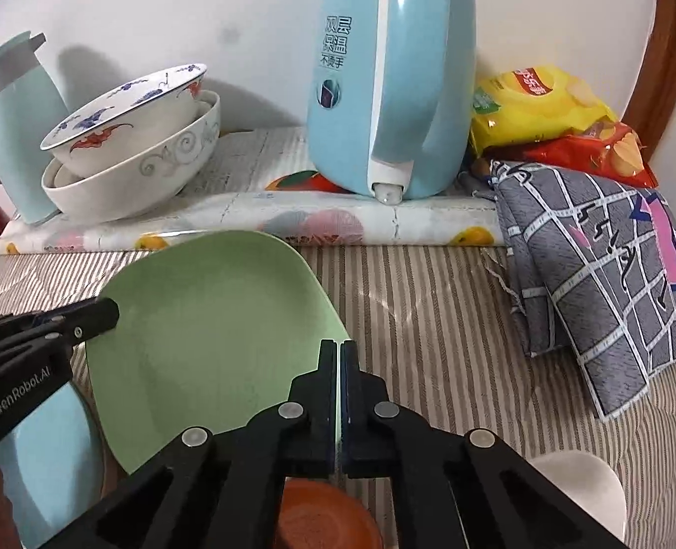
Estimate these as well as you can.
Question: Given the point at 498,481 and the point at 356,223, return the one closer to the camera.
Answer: point at 498,481

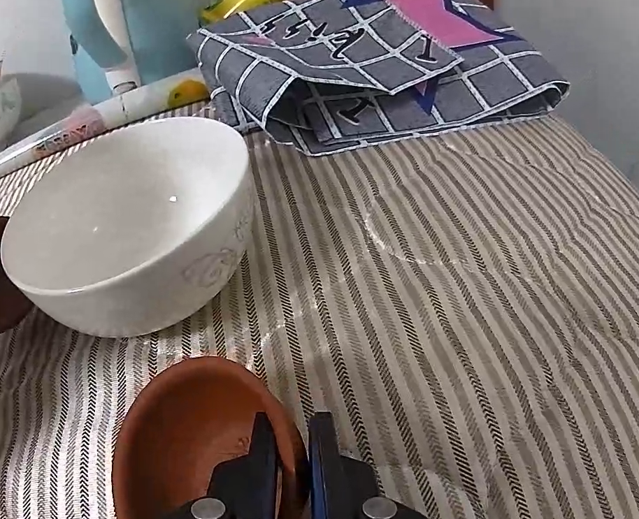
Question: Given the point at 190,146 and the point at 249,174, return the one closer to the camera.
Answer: point at 249,174

